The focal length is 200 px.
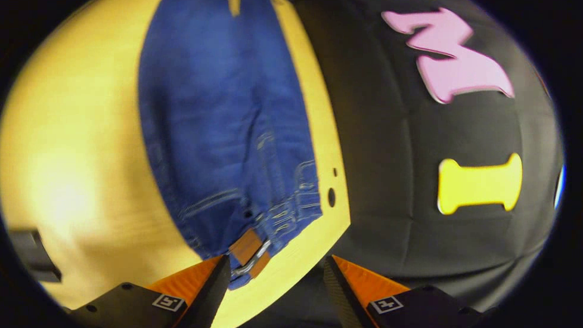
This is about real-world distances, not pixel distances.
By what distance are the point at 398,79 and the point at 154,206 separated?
2.110ft

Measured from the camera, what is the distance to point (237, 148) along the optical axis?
227mm

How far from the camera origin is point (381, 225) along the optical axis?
0.611m

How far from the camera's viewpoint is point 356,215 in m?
0.664

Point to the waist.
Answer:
(264,233)

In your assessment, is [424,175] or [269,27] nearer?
[269,27]

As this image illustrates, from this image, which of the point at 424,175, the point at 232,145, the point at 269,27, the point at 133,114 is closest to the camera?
the point at 133,114

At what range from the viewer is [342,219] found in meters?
0.602

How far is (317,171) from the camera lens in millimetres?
455

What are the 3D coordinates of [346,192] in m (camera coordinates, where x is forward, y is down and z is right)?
(0.655, 0.112, 0.197)

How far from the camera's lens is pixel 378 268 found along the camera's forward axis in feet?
2.144

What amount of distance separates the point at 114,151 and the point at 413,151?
637 mm

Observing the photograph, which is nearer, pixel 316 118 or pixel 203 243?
pixel 203 243

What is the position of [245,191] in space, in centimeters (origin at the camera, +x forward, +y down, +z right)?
(22.3, 3.8, -5.5)

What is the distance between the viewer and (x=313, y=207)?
385 mm

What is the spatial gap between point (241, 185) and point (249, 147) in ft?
0.192

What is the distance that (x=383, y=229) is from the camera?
0.608 meters

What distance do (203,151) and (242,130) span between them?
0.229ft
